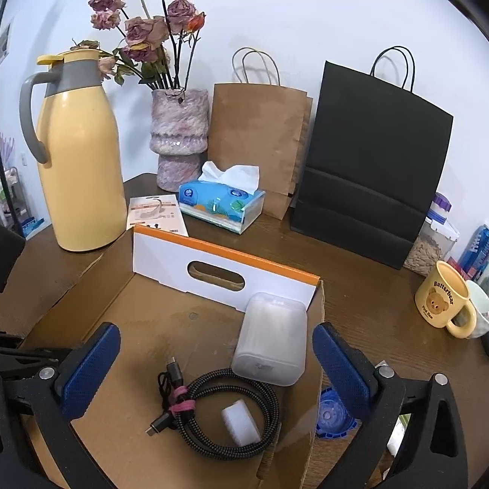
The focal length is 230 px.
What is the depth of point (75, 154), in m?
0.240
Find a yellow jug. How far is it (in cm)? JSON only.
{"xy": [75, 148], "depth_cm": 23.6}
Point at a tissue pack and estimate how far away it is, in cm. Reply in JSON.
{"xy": [230, 207], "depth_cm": 37.6}
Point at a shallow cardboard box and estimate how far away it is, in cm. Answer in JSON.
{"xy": [163, 321], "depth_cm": 24.6}
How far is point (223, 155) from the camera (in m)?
0.465
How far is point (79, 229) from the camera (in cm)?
30.5
